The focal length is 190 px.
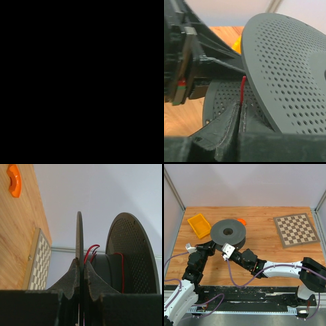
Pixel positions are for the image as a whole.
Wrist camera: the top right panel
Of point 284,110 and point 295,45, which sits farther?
point 295,45

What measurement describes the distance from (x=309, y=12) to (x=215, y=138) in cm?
70.1

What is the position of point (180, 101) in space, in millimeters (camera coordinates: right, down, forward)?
(-59, 19, 179)

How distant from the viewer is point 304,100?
112 millimetres

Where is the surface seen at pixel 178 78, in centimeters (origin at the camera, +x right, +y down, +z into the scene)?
(-5.4, -0.2, 15.8)

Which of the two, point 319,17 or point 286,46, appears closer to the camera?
point 286,46

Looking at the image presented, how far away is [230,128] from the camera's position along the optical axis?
88mm

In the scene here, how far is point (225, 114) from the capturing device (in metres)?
0.108

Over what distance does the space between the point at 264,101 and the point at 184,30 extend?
8.1cm

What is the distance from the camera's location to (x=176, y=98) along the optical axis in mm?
172

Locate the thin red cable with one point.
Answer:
(242,88)

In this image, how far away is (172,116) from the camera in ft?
1.263

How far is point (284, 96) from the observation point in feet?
0.345

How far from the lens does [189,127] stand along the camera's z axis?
0.384m

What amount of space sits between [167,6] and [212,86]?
76 millimetres

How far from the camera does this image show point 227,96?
16.2 cm

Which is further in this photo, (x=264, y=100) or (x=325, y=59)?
(x=325, y=59)
